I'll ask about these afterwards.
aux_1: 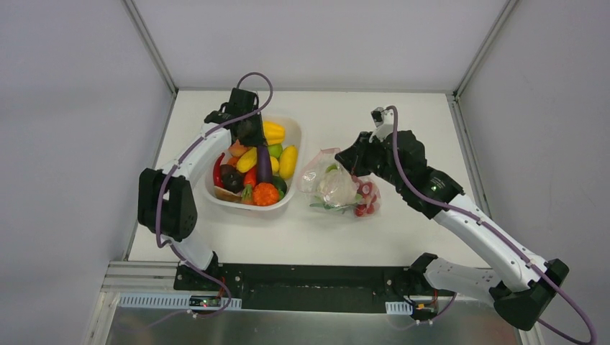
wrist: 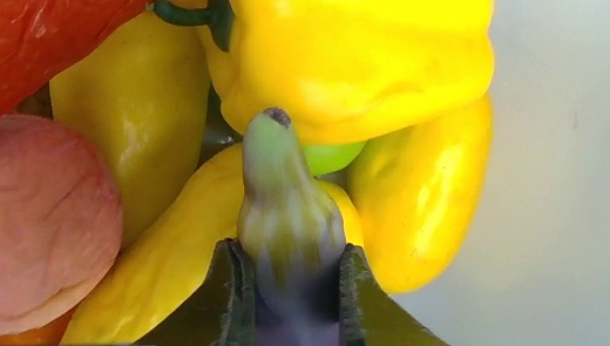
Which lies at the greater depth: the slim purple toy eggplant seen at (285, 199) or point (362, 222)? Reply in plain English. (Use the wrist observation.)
In terms of distance to the camera, between the slim purple toy eggplant seen at (285, 199) and point (362, 222) the larger belongs to point (362, 222).
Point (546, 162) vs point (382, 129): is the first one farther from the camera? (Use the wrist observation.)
Yes
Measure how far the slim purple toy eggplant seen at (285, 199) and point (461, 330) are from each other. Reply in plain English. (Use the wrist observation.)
Measured point to point, the slim purple toy eggplant seen at (285, 199) and point (461, 330) are 174 millimeters apart.
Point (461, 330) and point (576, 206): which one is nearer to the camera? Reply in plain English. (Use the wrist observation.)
Looking at point (461, 330) and point (576, 206), what sits nearer the lens is point (576, 206).
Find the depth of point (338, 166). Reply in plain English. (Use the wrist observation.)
The camera sees point (338, 166) at a depth of 216 millimeters.
